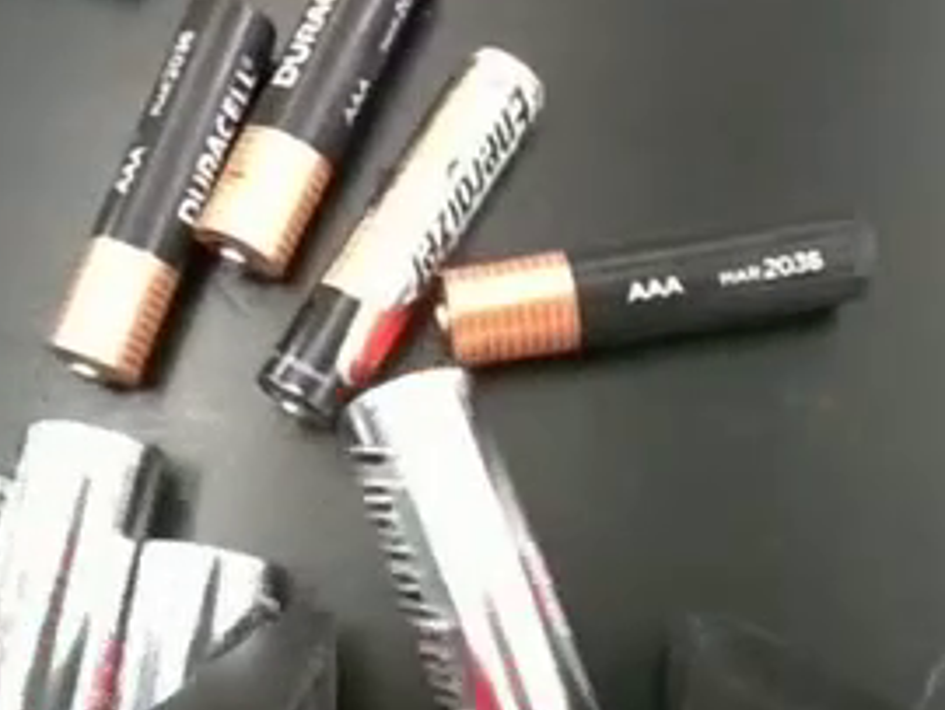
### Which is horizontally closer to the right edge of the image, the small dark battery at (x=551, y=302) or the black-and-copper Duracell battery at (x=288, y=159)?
the small dark battery

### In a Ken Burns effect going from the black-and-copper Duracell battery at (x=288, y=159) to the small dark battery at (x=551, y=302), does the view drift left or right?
right

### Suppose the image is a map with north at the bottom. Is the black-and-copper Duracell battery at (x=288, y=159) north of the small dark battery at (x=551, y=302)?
no

